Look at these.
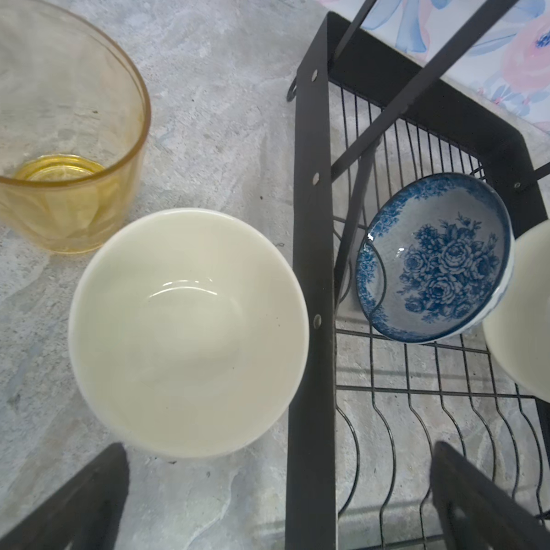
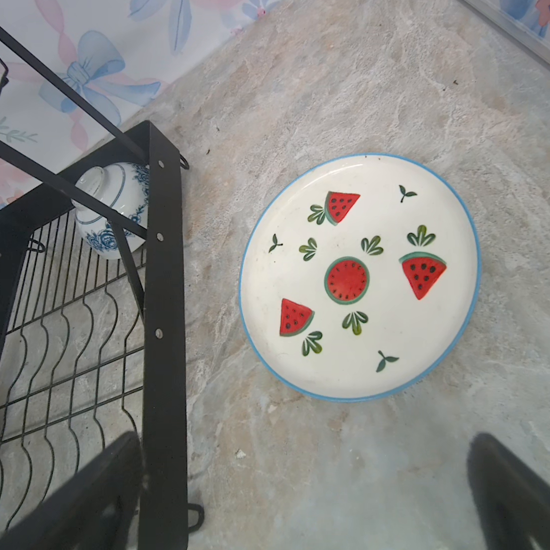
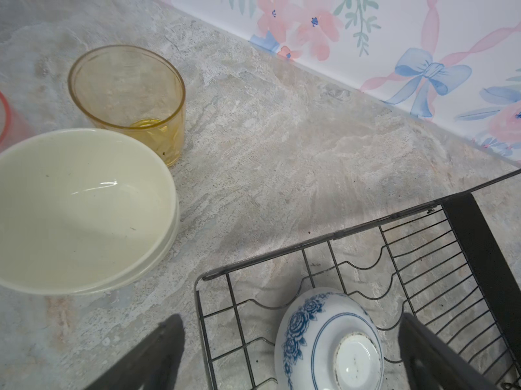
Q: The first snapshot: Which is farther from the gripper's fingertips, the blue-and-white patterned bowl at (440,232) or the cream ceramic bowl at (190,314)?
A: the blue-and-white patterned bowl
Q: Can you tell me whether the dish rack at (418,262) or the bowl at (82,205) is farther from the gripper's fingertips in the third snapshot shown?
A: the dish rack
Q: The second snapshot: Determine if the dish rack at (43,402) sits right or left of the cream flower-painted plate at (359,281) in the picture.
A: left
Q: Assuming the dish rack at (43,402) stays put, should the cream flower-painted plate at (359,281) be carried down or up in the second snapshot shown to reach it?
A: down
